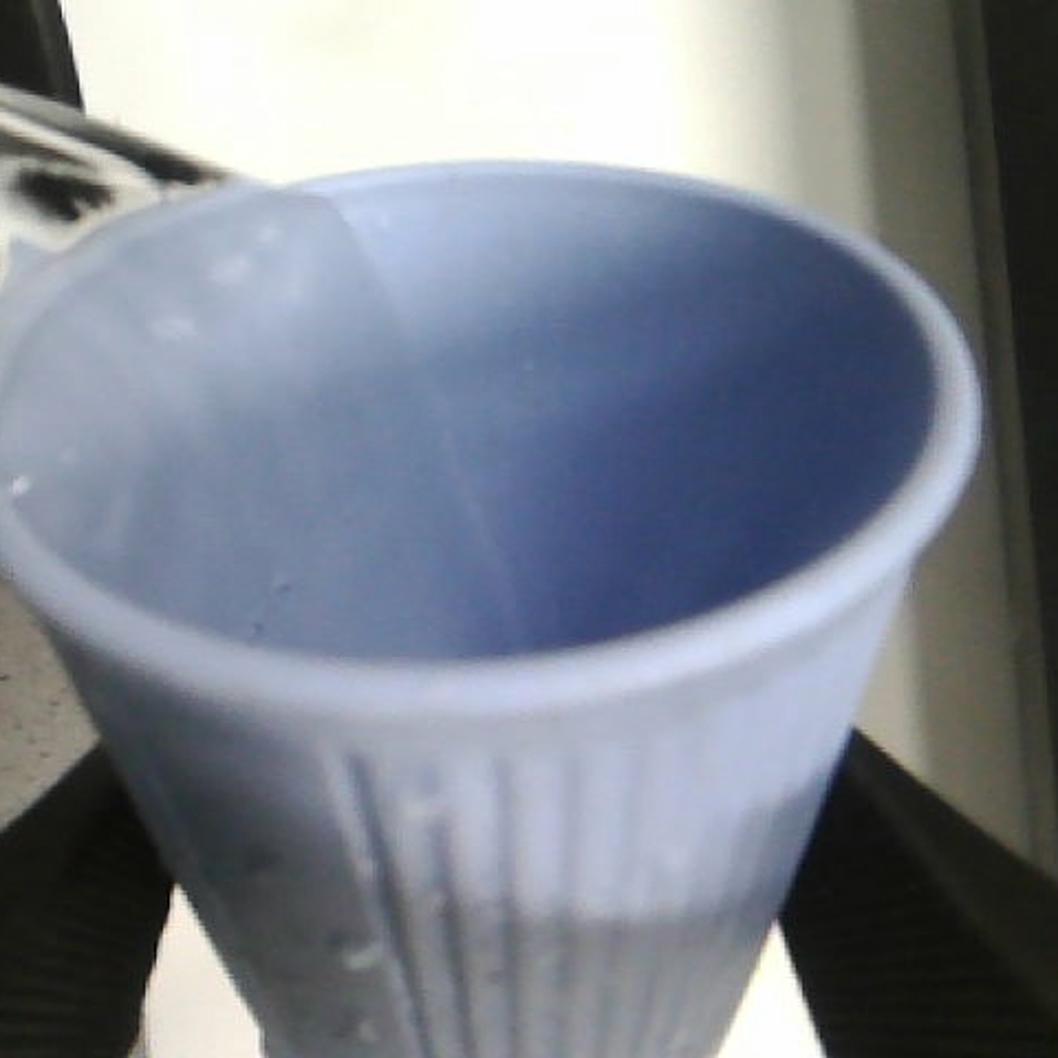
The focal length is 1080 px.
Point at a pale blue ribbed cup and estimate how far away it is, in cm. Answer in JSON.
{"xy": [463, 585], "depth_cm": 14.6}
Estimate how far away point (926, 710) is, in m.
0.34
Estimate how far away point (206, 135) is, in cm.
39.1
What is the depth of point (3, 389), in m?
0.09
